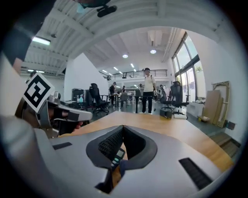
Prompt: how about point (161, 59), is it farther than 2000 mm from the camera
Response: Yes

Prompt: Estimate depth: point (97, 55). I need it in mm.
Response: 5718 mm

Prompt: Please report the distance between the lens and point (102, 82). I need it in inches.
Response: 192.6 in

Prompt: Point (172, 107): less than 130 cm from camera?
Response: No

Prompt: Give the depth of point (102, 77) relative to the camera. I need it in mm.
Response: 4798 mm

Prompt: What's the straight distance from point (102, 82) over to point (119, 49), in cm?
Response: 408.5 cm

